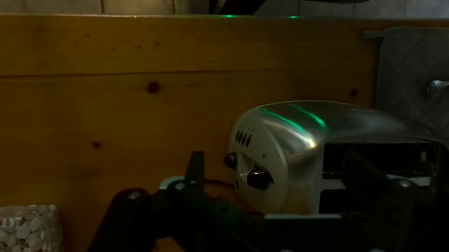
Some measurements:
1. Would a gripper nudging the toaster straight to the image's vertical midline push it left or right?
Left.
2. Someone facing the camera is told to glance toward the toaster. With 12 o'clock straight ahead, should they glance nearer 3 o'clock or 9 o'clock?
9 o'clock.
